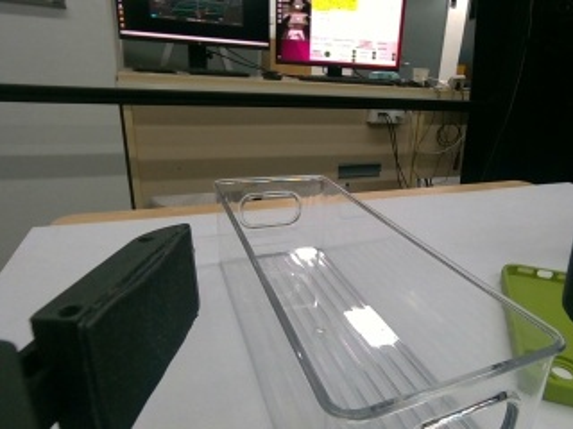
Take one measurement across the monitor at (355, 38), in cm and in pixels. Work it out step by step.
Actual size: about 58.8 cm
Edges: (276, 38), (400, 38)
Apparent size = 400 - 276 = 124 px
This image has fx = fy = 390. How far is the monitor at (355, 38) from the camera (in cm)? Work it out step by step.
Depth = focal length * actual size / apparent size = 390 * 58.8 / 124 = 184.9 cm
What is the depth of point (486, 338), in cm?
18.4
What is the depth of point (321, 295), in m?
0.30
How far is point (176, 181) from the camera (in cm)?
141.8
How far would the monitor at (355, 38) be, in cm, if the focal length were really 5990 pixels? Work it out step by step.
Depth = focal length * actual size / apparent size = 5990 * 58.8 / 124 = 2840.4 cm
